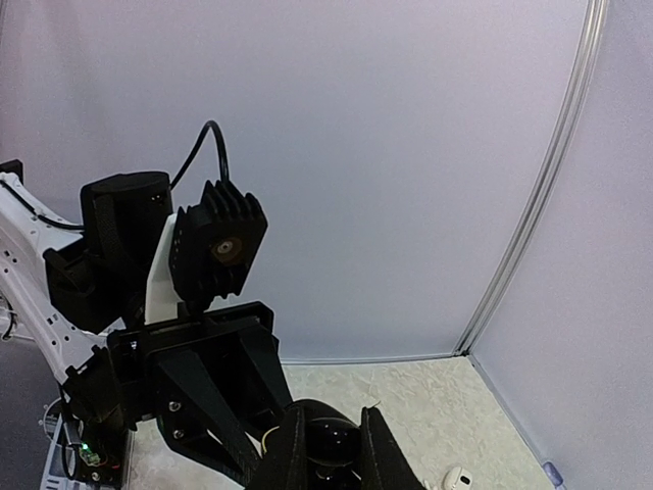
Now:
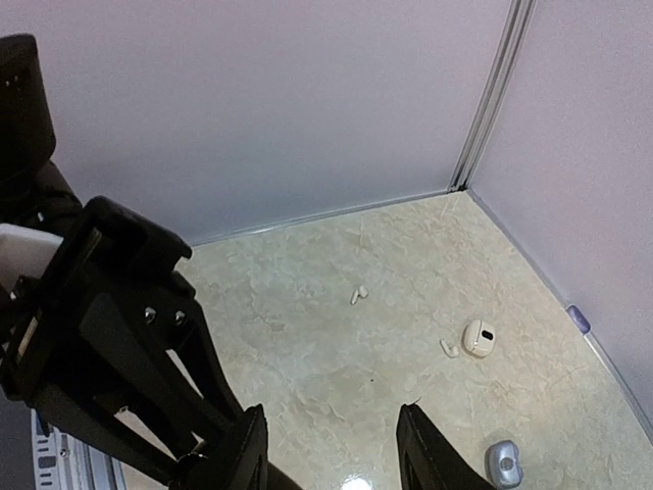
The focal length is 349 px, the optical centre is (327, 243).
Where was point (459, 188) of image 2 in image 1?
[462, 353]
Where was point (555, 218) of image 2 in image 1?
[541, 386]
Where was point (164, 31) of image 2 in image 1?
[251, 185]
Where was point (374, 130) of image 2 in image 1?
[398, 297]
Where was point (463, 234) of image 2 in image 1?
[459, 394]
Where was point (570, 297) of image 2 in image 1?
[547, 454]
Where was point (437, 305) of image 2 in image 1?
[425, 451]
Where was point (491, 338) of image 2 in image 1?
[468, 483]
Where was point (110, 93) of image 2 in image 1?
hidden
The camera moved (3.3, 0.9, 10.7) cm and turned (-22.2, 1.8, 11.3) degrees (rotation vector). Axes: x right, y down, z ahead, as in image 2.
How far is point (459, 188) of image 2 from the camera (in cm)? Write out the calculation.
In image 1: (462, 353)
Lens distortion: too large to triangulate
Estimated depth ≈ 75.8 cm
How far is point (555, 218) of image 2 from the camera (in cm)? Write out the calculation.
In image 1: (541, 386)
Lens distortion: too large to triangulate
Estimated depth ≈ 54.0 cm
